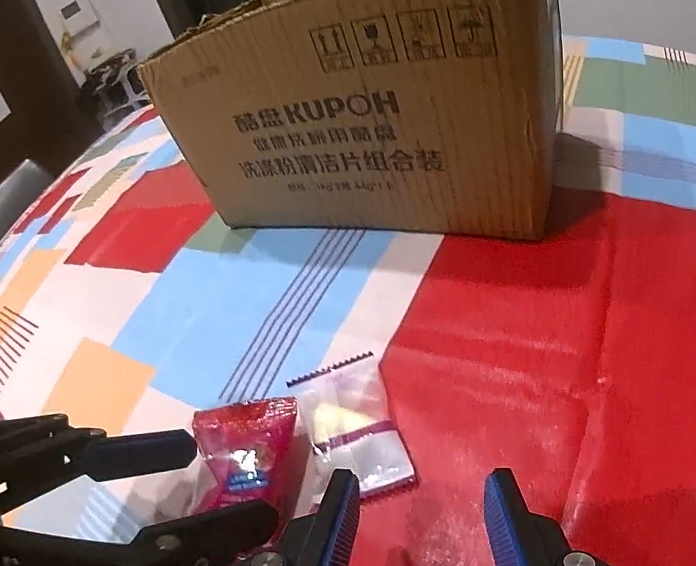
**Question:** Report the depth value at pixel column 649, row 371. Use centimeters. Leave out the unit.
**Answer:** 15.2

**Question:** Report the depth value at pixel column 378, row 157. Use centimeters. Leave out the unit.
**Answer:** 22.4

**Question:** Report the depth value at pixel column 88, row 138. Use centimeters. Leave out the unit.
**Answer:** 201.7

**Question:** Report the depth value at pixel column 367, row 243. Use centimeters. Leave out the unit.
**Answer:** 26.8

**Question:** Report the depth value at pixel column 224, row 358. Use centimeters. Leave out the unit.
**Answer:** 24.2

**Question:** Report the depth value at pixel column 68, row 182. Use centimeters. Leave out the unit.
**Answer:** 82.5

